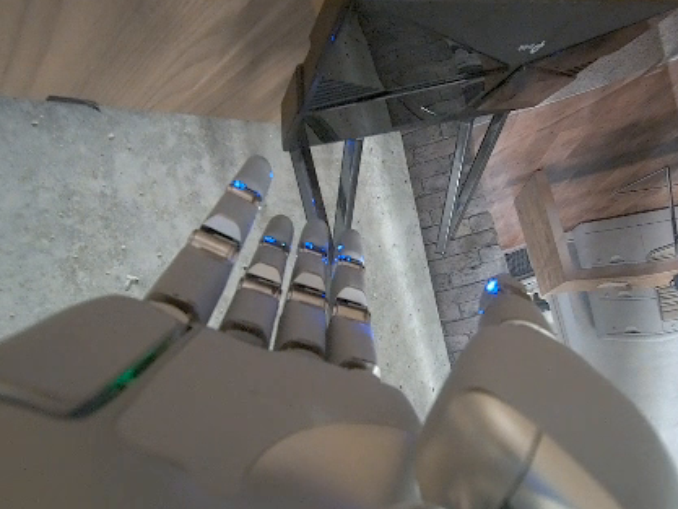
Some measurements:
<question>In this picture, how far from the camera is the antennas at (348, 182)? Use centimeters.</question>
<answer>29.9 centimeters</answer>
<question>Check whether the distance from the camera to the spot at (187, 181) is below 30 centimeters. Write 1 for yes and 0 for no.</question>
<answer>0</answer>
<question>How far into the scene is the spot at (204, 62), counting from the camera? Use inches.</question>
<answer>11.8 inches</answer>
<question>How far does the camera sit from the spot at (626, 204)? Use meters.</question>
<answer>0.421 meters</answer>
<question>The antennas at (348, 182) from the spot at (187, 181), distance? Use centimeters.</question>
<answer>17.4 centimeters</answer>
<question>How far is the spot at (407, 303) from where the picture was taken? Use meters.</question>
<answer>0.634 meters</answer>
